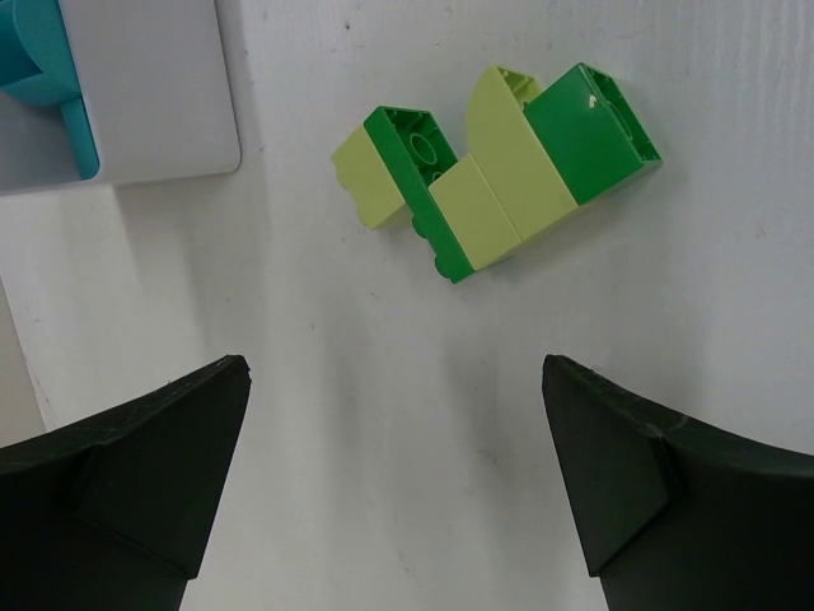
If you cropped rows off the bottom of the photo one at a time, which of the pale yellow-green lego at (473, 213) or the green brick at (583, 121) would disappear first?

The pale yellow-green lego

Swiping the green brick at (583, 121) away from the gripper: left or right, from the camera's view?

Right

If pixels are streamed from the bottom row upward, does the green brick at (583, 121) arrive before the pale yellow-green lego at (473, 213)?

No

